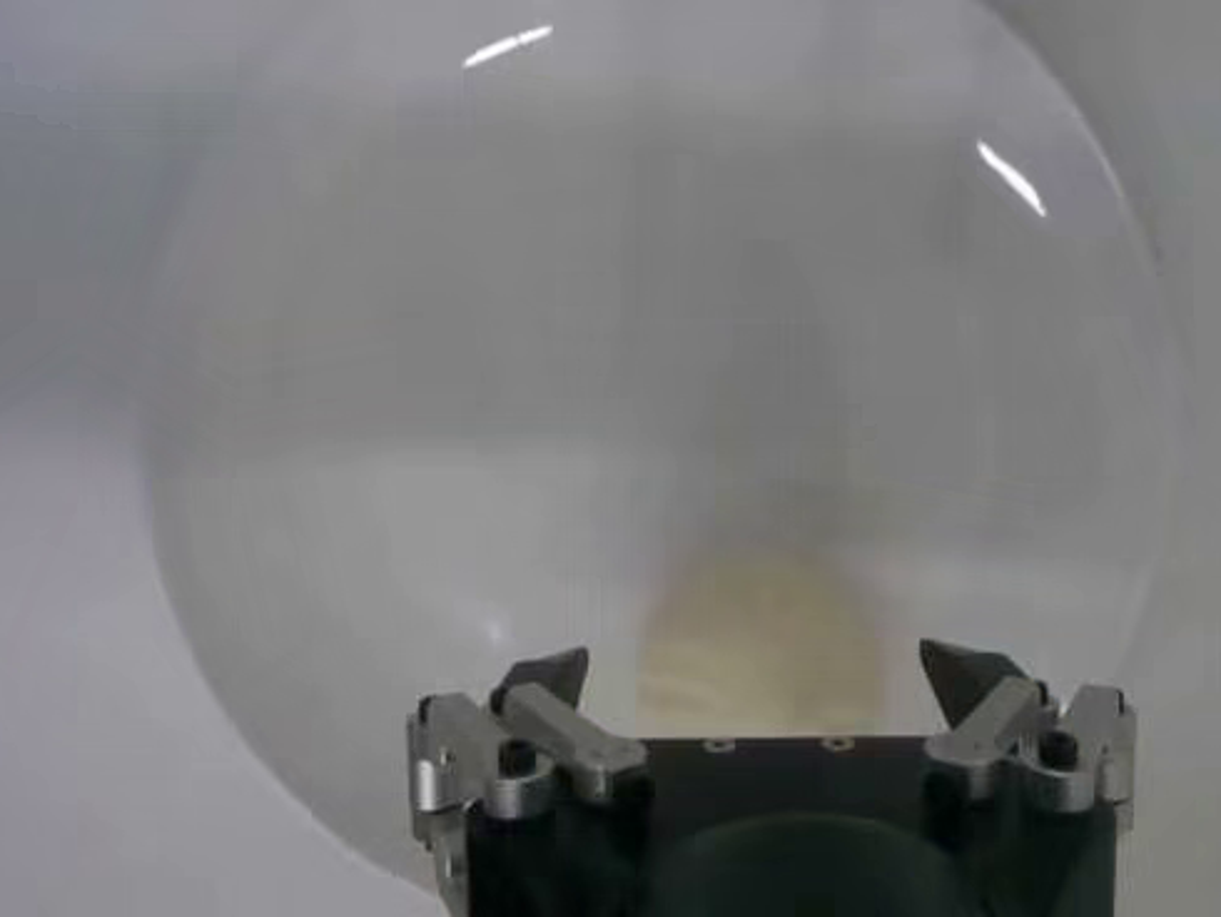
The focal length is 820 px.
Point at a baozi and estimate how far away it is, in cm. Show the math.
Position in the image: (761, 644)
Edges: (644, 644), (878, 644)
Span in pixels = 878 − 644 = 234 px
True span ≈ 7.8 cm
Depth = focal length × true span ÷ span in pixels = 820 × 7.8 ÷ 234 = 27.3 cm
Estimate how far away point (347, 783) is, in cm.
25.2
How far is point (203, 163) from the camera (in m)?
0.238
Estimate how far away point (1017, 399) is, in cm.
27.3
